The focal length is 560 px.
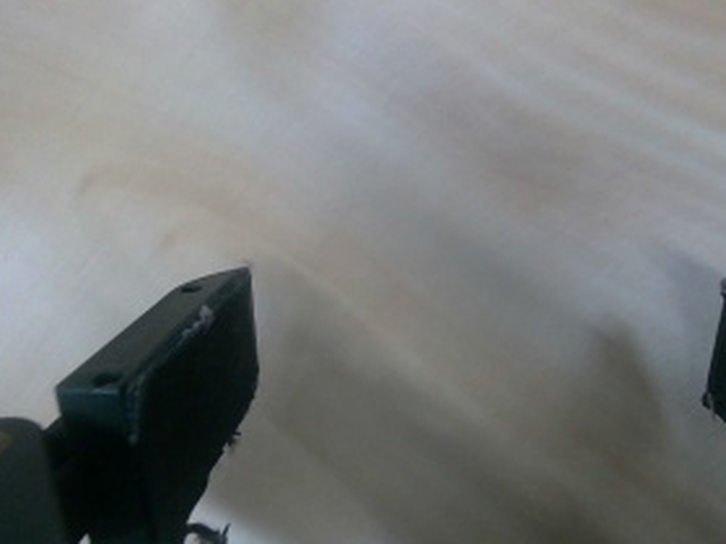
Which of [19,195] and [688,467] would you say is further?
[19,195]

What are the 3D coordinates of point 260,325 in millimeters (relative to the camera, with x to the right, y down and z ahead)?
(-20, 10, 113)

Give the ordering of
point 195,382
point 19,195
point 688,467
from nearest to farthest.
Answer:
point 195,382
point 688,467
point 19,195

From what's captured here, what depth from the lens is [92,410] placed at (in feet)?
0.211

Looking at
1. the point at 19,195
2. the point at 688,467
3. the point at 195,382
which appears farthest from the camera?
the point at 19,195

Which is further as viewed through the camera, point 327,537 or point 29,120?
point 29,120

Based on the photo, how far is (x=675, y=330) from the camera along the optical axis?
107 mm

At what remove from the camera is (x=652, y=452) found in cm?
10.3

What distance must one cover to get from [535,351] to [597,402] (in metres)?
0.016

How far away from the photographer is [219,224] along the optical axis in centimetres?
11.8

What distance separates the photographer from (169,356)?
0.233 feet

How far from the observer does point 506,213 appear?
0.115 metres

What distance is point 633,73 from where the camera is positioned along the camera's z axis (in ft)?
0.392

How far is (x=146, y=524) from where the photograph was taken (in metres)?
0.068

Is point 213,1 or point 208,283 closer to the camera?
point 208,283

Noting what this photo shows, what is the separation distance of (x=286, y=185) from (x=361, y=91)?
2.6 centimetres

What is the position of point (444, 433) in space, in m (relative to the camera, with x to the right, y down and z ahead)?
(0.016, 0.031, 0.106)

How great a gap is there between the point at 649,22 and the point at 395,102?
62 millimetres

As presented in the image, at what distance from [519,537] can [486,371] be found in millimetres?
31

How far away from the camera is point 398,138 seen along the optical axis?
0.392 feet

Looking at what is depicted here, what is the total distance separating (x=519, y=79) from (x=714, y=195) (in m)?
0.049

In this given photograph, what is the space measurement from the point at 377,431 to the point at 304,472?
15 millimetres

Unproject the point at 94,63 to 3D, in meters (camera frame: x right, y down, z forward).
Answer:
(-0.057, -0.045, 0.127)
